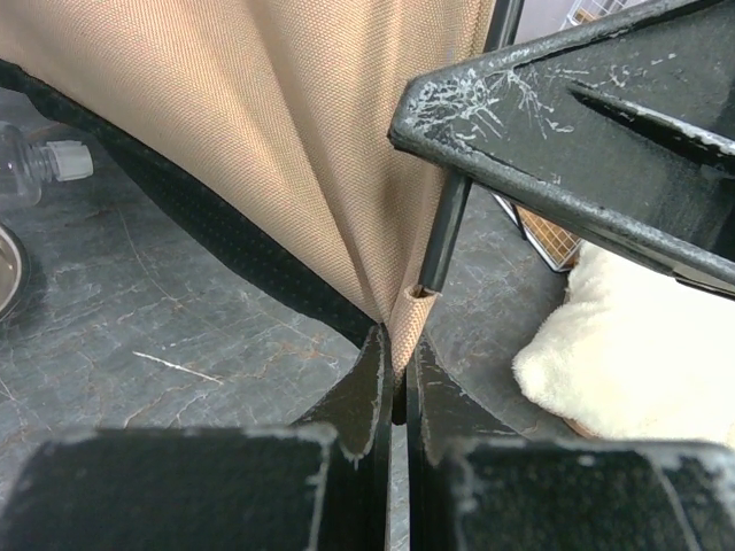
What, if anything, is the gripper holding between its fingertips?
It is pinching the edge of a piece of tan fabric.
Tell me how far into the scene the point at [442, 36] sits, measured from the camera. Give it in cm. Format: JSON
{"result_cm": 12.6}
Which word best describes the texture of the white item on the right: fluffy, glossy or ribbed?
Fluffy
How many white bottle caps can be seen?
Just one.
